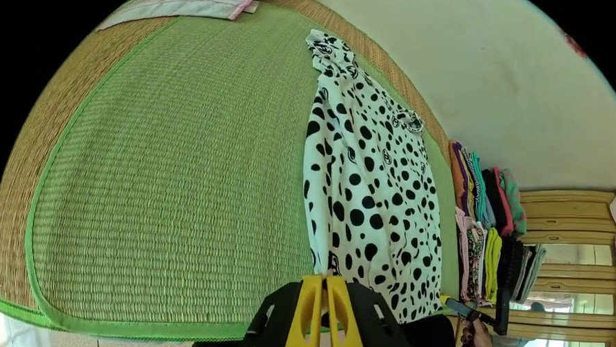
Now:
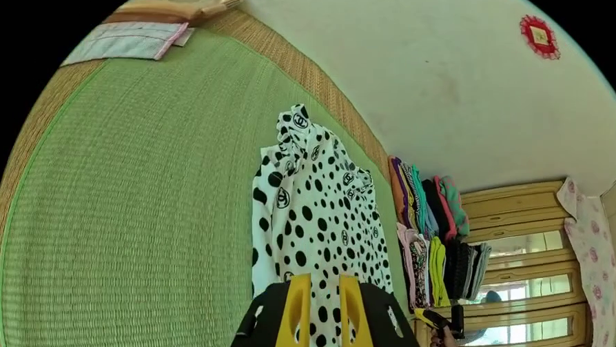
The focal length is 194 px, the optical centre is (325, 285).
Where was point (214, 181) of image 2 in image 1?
[292, 121]
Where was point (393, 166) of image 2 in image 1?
[453, 150]
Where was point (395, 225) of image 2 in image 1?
[453, 208]
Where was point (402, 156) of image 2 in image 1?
[462, 142]
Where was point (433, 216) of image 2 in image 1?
[491, 208]
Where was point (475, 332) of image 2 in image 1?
[516, 341]
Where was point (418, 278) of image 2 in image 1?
[472, 266]
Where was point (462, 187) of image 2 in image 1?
[522, 185]
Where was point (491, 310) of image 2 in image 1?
[534, 320]
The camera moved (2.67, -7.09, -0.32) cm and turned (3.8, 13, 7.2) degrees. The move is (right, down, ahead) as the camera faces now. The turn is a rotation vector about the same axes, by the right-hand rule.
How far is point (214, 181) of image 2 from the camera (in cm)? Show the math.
In image 1: (292, 121)
Lens distortion: too large to triangulate
Depth: about 22.6 cm
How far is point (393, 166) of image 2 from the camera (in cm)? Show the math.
In image 1: (453, 150)
Lens distortion: too large to triangulate
Depth: about 95.9 cm
